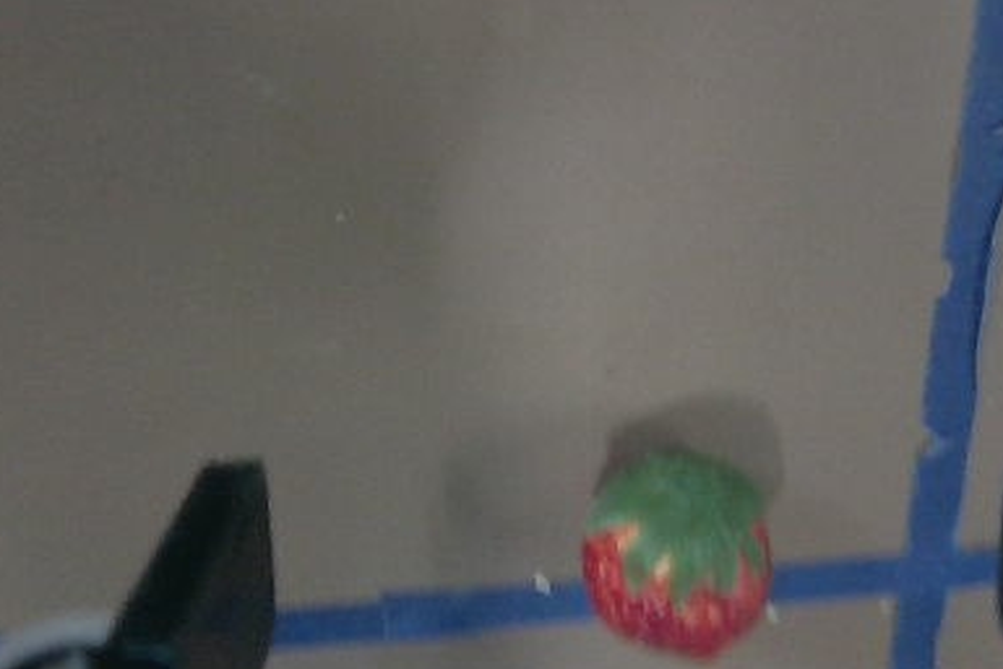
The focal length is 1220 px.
Find the true width of the strawberry. Tell me briefly.
About 3.0 centimetres, judging by the image.
How far away does the strawberry sit from the point where this was shot? Tell me briefly.
I'd estimate 19.1 centimetres.
